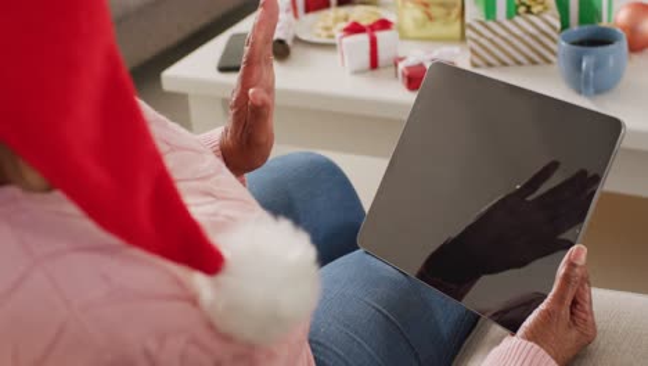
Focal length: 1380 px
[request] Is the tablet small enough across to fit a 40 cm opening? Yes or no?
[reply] Yes.
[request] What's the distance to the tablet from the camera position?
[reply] About 159 cm.
